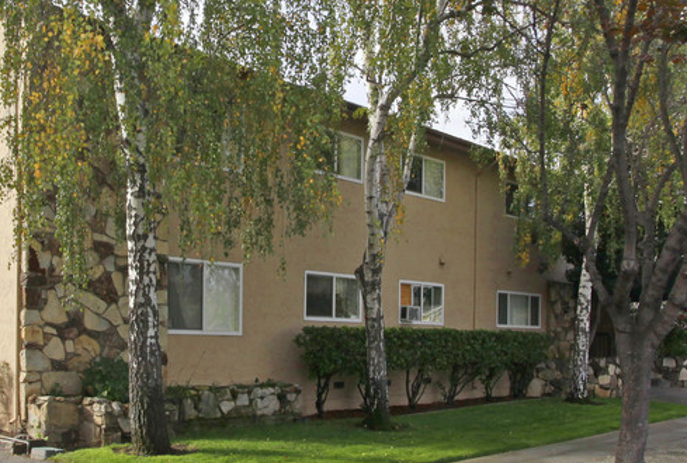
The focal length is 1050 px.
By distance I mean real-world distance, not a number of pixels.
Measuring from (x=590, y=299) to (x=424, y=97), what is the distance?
37.4ft

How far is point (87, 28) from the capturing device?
9.65 m

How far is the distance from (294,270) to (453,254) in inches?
230

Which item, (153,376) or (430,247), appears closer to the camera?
(153,376)

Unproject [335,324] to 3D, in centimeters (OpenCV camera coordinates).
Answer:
(-17, 162, 1871)

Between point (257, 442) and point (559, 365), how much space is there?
14.3 metres

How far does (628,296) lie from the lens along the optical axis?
12.5m

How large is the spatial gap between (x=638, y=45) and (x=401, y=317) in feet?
28.2

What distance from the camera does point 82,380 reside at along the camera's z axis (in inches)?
541

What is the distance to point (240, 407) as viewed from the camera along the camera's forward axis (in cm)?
1557

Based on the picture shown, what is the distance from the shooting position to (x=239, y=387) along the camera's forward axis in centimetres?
1568

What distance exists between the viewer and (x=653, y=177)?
1759 centimetres

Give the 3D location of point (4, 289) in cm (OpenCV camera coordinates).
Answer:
(-458, 80, 1392)

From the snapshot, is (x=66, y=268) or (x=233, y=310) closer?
(x=66, y=268)

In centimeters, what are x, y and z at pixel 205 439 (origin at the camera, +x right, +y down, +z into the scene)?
(-180, 268, 1376)

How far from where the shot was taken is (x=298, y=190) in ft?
39.5

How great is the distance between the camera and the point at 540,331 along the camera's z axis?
1046 inches

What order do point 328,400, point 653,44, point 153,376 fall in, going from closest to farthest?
point 153,376 → point 653,44 → point 328,400

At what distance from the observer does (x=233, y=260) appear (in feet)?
54.0

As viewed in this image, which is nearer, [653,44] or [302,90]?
[302,90]

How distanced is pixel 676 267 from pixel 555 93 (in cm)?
430

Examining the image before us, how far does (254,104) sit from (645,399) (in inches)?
224

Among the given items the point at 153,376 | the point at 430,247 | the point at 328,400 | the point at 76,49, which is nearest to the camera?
the point at 76,49
